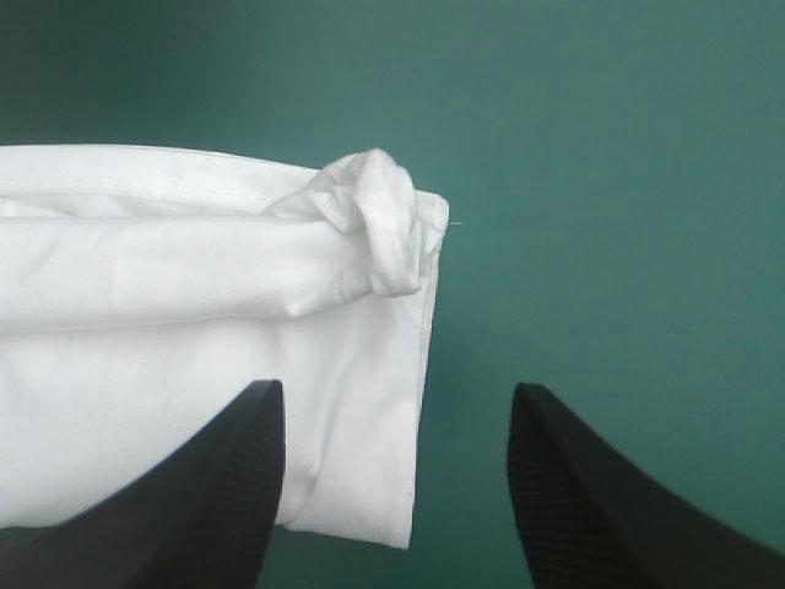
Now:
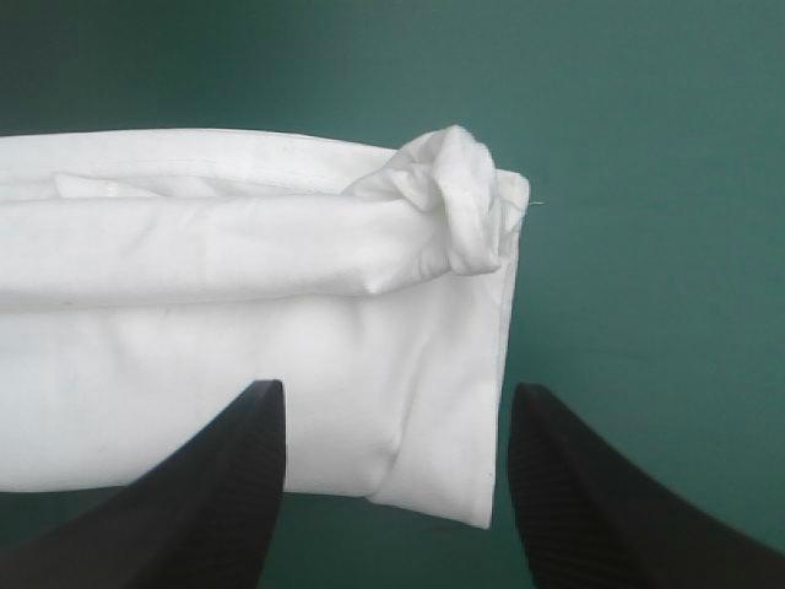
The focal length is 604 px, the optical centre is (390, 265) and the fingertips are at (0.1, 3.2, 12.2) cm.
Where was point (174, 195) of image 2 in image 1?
[80, 215]
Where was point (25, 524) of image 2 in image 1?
out of view
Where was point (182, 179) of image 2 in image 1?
[88, 198]
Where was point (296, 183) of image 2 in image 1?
[213, 202]
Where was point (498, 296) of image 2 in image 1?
[419, 316]
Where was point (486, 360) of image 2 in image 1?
[406, 379]
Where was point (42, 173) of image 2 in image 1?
out of view
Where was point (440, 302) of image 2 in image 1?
[361, 323]
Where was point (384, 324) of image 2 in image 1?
[304, 346]
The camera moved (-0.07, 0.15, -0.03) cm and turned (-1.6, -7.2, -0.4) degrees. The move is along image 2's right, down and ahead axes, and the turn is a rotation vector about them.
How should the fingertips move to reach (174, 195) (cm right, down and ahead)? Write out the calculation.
Match in image 1: (80, 215)
Lens distortion: small
Without the rotation = (80, 215) rotated by (1.6, 7.2, 0.4) degrees = (170, 199)
Shift in x = 170 − 174 = -4 px, too small to triangulate
Depth by eye ≈ 26.9 cm
Right of the camera = (x − centre x) × depth ÷ focal length = (174 − 390) × 26.9 ÷ 604 = -9.6 cm
Down from the camera = (y − centre y) × depth ÷ focal length = (195 − 265) × 26.9 ÷ 604 = -3.1 cm
Offset = (right, down, depth) − fingertips = (-9.6, -3.1, 26.9) − (0.1, 3.2, 12.2) = (-9.7, -6.3, 14.7) cm
If I closed now, would that point be between the fingertips? no
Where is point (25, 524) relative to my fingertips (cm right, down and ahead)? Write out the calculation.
Match in image 1: out of view, so can't triangulate
Depth by eye ≈ 28.0 cm
Right of the camera ≈ -16.8 cm
Down from the camera ≈ 11.9 cm
Offset = (right, down, depth) − fingertips = (-16.8, 11.9, 28.0) − (0.1, 3.2, 12.2) = (-16.9, 8.7, 15.8) cm
If I closed now, would that point be between the fingertips? no
